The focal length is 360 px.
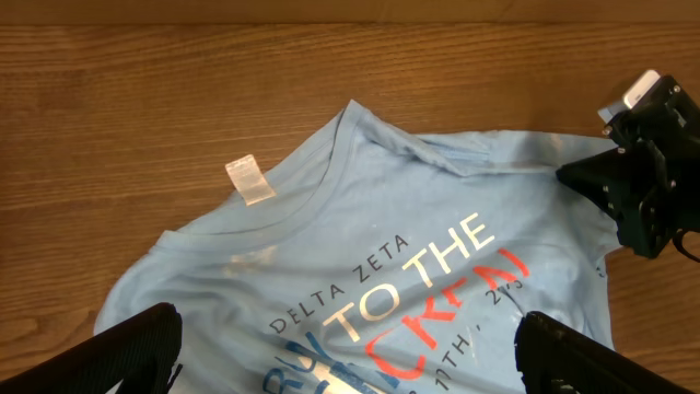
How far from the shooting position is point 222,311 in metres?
0.297

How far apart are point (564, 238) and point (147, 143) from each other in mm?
415

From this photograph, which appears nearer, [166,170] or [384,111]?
[166,170]

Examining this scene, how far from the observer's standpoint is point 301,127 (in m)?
0.344

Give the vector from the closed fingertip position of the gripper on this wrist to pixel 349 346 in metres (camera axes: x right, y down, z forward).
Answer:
(0.000, 0.095, 0.213)

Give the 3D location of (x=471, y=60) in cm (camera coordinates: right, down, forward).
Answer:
(13.5, -15.3, 39.3)

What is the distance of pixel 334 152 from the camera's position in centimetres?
33.7

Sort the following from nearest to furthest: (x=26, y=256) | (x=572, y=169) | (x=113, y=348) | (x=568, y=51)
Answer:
(x=113, y=348) < (x=26, y=256) < (x=572, y=169) < (x=568, y=51)

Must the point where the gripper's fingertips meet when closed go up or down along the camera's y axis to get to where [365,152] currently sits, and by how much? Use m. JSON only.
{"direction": "up", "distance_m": 0.078}

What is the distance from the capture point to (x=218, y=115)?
13.05 inches

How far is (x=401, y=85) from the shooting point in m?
0.371

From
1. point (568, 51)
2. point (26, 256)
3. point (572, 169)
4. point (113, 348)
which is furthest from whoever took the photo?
point (568, 51)

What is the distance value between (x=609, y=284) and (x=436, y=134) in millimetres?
239

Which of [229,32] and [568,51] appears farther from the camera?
[568,51]

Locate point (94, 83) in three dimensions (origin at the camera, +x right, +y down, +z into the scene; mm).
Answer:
(-231, -103, 317)

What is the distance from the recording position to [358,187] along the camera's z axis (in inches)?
13.28

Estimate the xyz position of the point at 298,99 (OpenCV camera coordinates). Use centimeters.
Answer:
(-5.2, -9.7, 34.9)

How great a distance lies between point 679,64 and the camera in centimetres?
44.8

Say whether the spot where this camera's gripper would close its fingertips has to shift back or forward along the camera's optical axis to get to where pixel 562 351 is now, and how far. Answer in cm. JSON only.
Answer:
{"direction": "back", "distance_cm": 1.9}

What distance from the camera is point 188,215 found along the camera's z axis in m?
0.309

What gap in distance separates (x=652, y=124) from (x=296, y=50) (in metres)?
0.307

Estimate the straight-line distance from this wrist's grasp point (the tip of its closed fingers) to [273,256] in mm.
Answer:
227

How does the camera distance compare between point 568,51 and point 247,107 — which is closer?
point 247,107

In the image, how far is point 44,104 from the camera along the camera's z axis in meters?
0.306

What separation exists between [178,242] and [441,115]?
0.280 meters

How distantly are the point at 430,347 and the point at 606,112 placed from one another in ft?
0.786

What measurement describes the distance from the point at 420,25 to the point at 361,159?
0.569ft
